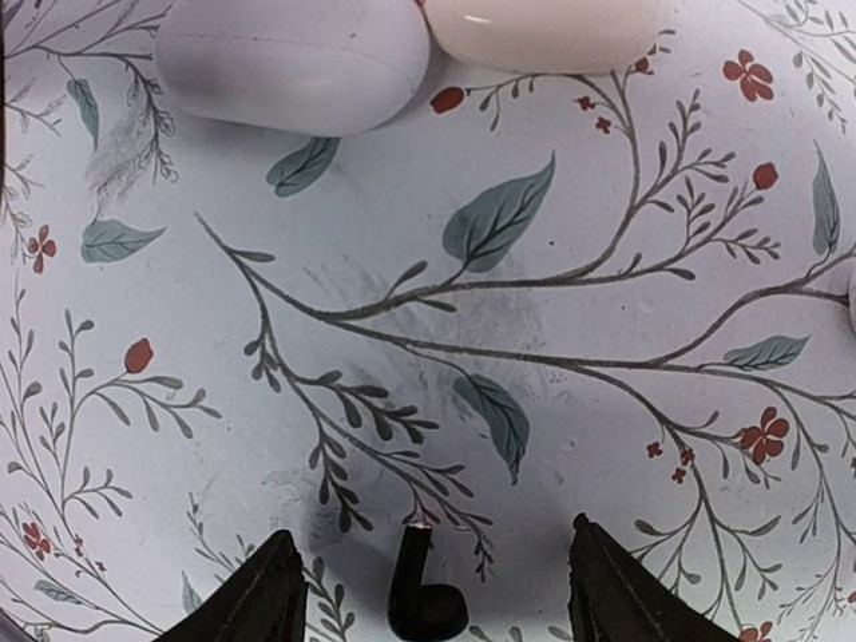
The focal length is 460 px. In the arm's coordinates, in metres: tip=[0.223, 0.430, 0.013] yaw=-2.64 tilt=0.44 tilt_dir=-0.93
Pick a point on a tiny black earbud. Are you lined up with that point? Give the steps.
Tiny black earbud: pixel (423, 614)
Spot straight below the gripper: (437, 541)
Offset right in the picture: about -0.004 m
Offset up in the picture: about -0.022 m
Picture right, in the arm's axes = (cos(yaw), sin(yaw)) = (cos(-2.64), sin(-2.64)) = (-0.877, -0.481)
Picture up, in the arm's axes = (-sin(yaw), cos(yaw)) = (0.481, -0.877)
Move = offset right * picture right + offset up * picture up = -0.004 * (-0.877, -0.481) + (-0.022) * (0.481, -0.877) = (-0.007, 0.021) m
Goal = tip + move = (0.223, 0.430) + (-0.007, 0.021) = (0.216, 0.451) m
Length of the move = sqrt((-0.007)^2 + 0.021^2) = 0.022 m
Lined up (within 0.02 m)? 0.022 >= 0.02, so no
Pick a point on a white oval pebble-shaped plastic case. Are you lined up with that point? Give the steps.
White oval pebble-shaped plastic case: pixel (318, 67)
Spot straight below the gripper: (437, 541)
Offset right in the picture: about -0.018 m
Offset up in the picture: about 0.100 m
Picture right, in the arm's axes = (cos(yaw), sin(yaw)) = (cos(-2.64), sin(-2.64)) = (-0.877, -0.481)
Picture up, in the arm's axes = (-sin(yaw), cos(yaw)) = (0.481, -0.877)
Move = offset right * picture right + offset up * picture up = -0.018 * (-0.877, -0.481) + 0.100 * (0.481, -0.877) = (0.064, -0.079) m
Goal = tip + move = (0.223, 0.430) + (0.064, -0.079) = (0.287, 0.351) m
Length of the move = sqrt(0.064^2 + (-0.079)^2) = 0.102 m
Lined up (within 0.02 m)? 0.102 >= 0.02, so no
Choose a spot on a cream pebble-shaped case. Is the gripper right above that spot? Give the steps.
Cream pebble-shaped case: pixel (515, 36)
Spot straight below the gripper: (437, 541)
Offset right in the picture: about 0.019 m
Offset up in the picture: about 0.107 m
Picture right, in the arm's axes = (cos(yaw), sin(yaw)) = (cos(-2.64), sin(-2.64)) = (-0.877, -0.481)
Picture up, in the arm's axes = (-sin(yaw), cos(yaw)) = (0.481, -0.877)
Move = offset right * picture right + offset up * picture up = 0.019 * (-0.877, -0.481) + 0.107 * (0.481, -0.877) = (0.035, -0.103) m
Goal = tip + move = (0.223, 0.430) + (0.035, -0.103) = (0.258, 0.327) m
Length of the move = sqrt(0.035^2 + (-0.103)^2) = 0.109 m
Lined up (within 0.02 m)? 0.109 >= 0.02, so no
